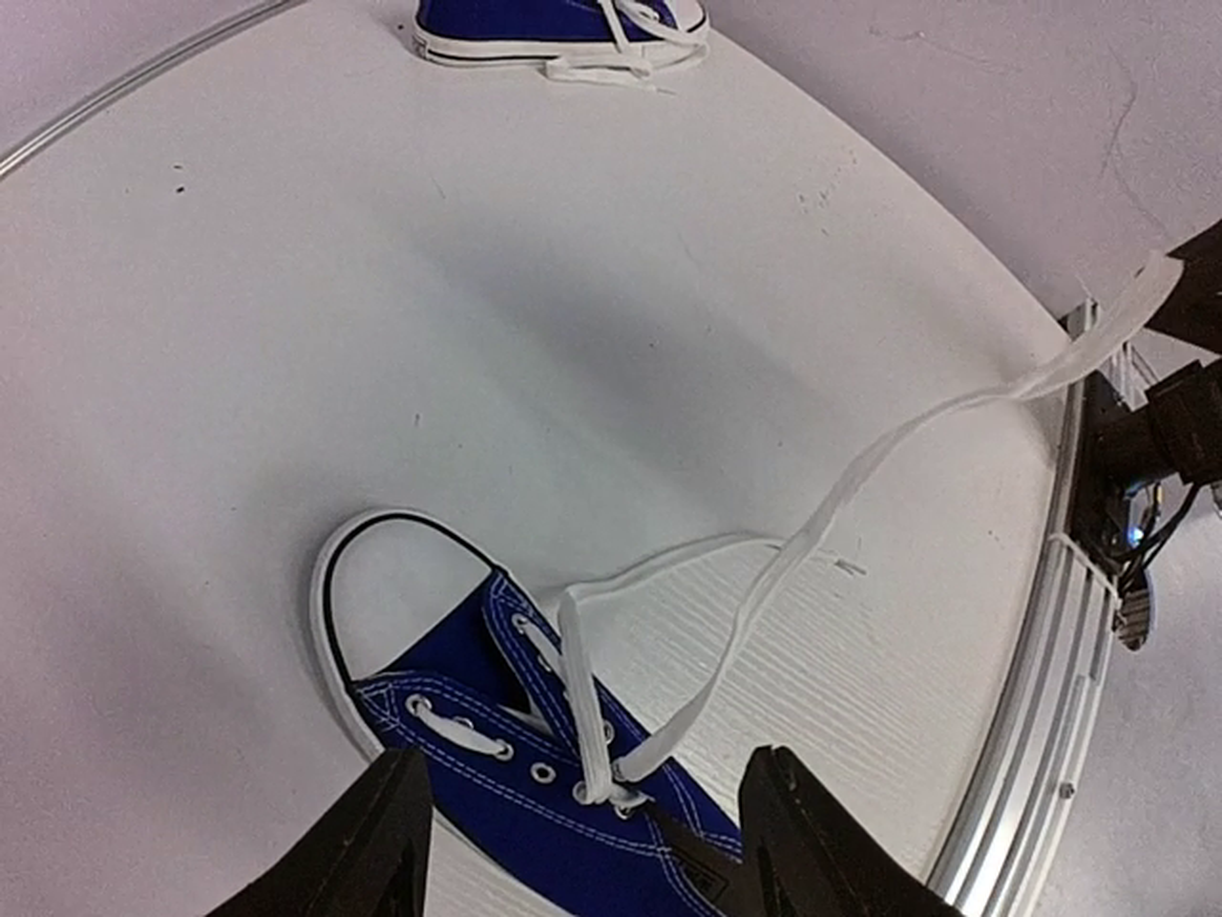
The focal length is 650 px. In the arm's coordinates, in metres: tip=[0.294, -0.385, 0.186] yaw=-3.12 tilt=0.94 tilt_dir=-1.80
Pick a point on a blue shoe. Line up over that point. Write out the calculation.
Blue shoe: at (440, 650)
Going straight down, the gripper lands at: (476, 752)
Error right in the image ≈ -0.014 m
Error up in the image ≈ 0.037 m
Image right, in the arm's axes = (cos(yaw), sin(yaw)) = (cos(-3.12), sin(-3.12)) = (-1.000, -0.022)
Image up, in the arm's axes = (-sin(yaw), cos(yaw)) = (0.022, -1.000)
Move = error right × image right + error up × image up = -0.014 × (-1.000, -0.022) + 0.037 × (0.022, -1.000) = (0.015, -0.037) m
New position = tip + move = (0.294, -0.385) + (0.015, -0.037) = (0.309, -0.422) m
Length of the move = √(0.015² + (-0.037)²) = 0.040 m
Lined up to begin with (within 0.02 m)? 0.040 ≥ 0.02, so no
